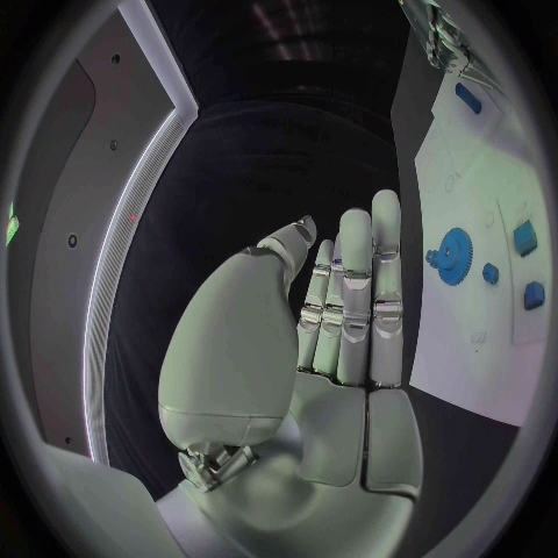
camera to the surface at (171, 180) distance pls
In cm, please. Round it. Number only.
92
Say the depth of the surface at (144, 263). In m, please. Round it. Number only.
0.86
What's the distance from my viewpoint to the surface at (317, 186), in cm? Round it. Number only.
68
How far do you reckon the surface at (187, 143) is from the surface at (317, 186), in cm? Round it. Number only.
109
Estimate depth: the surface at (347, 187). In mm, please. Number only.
653
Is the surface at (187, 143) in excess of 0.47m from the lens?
Yes.
